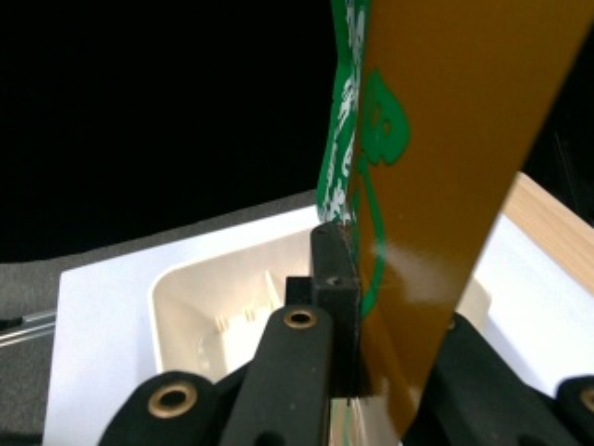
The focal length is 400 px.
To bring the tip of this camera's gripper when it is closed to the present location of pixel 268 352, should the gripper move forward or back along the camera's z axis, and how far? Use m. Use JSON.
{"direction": "back", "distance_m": 0.049}

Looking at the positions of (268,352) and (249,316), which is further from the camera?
(249,316)

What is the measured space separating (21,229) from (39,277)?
311 millimetres

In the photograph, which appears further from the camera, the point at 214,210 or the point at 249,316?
the point at 214,210

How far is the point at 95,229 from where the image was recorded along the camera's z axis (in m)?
1.132

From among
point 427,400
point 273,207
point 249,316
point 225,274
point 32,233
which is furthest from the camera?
point 273,207

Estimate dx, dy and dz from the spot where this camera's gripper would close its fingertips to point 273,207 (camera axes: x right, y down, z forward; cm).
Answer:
(-8.6, -5.8, 121.6)

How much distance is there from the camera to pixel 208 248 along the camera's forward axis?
46.9 centimetres

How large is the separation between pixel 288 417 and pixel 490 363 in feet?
0.103

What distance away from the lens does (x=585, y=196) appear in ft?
4.544

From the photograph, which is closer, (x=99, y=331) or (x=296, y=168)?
(x=99, y=331)

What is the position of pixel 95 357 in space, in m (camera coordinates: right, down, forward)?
(-0.185, 0.124, 0.373)

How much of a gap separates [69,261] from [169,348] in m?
1.243

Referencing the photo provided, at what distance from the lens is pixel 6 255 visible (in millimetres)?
1128

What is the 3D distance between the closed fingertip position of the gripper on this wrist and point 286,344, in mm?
51

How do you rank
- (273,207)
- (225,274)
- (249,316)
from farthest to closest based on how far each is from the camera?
1. (273,207)
2. (249,316)
3. (225,274)

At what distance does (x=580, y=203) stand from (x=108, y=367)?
62.50 inches

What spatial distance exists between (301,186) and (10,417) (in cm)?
96.9

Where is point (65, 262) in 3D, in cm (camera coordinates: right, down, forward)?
(-76.9, 13.3, 135.1)

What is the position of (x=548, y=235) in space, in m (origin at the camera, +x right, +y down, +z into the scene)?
(0.310, 0.015, 0.489)

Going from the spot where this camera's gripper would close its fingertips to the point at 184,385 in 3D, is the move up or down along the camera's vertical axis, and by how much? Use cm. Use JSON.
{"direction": "down", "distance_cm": 1.7}

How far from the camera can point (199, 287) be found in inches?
13.55

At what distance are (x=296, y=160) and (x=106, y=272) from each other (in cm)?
75.3

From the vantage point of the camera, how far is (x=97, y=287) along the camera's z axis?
433 millimetres

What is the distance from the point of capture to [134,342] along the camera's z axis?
0.383 metres

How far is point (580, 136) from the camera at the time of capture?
1.317 metres

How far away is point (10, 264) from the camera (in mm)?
1369
